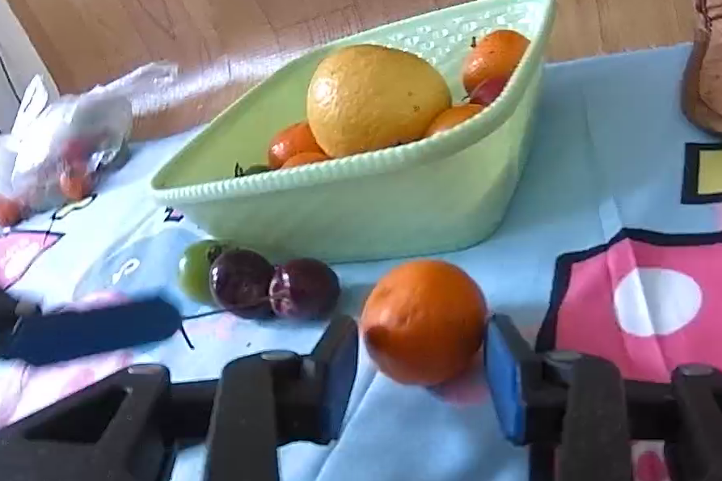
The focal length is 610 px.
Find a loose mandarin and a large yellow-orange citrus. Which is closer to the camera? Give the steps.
Loose mandarin: at (425, 320), depth ≈ 13.7 cm
Large yellow-orange citrus: at (379, 102), depth ≈ 25.1 cm
Compare the depths: 13.7 < 25.1
Closer to the camera: loose mandarin
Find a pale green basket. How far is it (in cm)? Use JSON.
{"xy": [367, 195], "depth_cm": 20.2}
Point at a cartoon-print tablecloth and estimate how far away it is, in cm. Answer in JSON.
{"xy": [593, 170], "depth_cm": 23.4}
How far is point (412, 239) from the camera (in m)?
0.222
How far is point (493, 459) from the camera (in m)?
0.141
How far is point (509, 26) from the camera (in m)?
0.313
